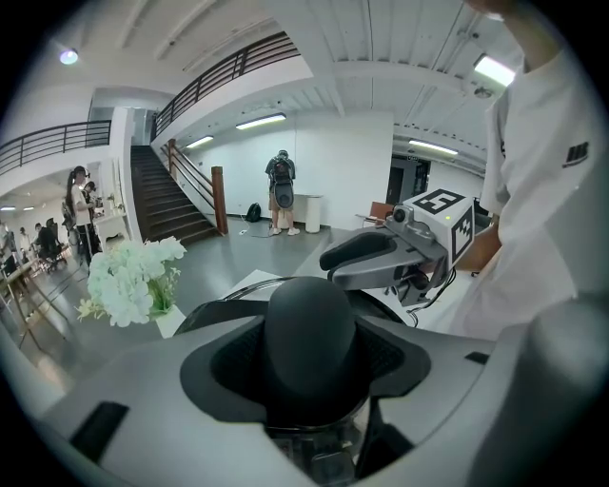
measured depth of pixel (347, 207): 289 cm
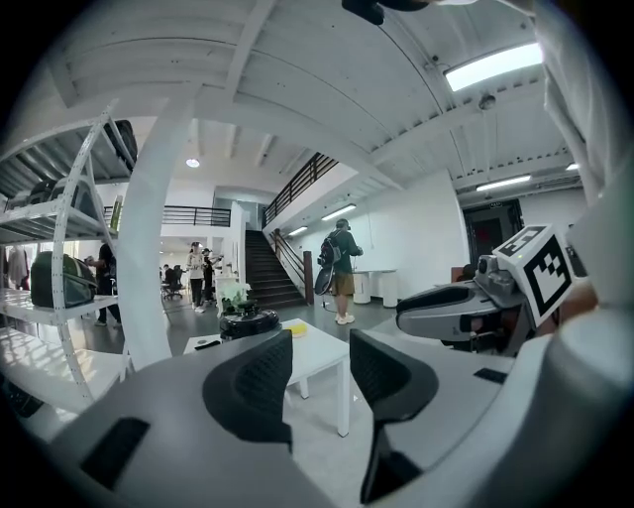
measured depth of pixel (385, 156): 184 cm
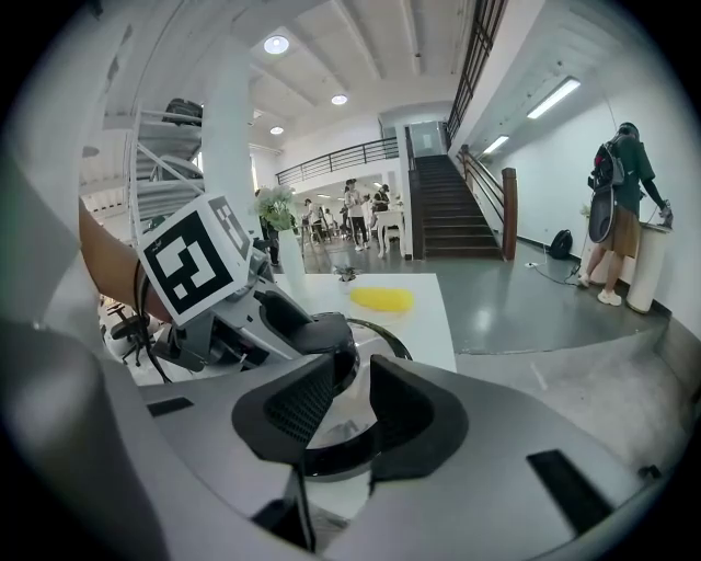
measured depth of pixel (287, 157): 616 cm
